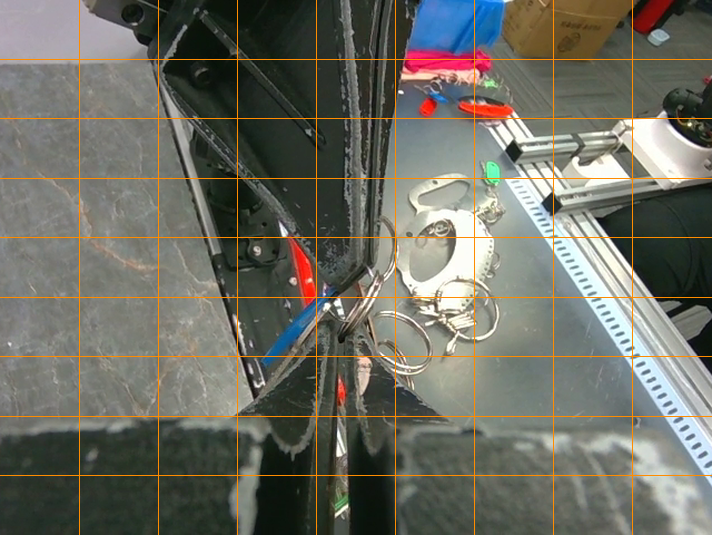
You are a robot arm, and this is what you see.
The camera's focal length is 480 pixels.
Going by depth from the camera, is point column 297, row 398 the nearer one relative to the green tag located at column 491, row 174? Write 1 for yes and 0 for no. 1
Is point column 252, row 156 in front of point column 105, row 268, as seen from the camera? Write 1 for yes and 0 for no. 1
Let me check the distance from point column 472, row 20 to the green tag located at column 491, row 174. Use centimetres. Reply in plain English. It comes to 28.1 cm.
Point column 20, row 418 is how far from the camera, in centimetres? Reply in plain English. Looks like 39.3 cm.
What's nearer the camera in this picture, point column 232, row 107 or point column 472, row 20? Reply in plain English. Point column 232, row 107 is closer to the camera.
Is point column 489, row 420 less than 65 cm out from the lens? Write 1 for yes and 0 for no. 1
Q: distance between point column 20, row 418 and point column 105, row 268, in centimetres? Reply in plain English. Roughly 15.8 cm in a straight line.
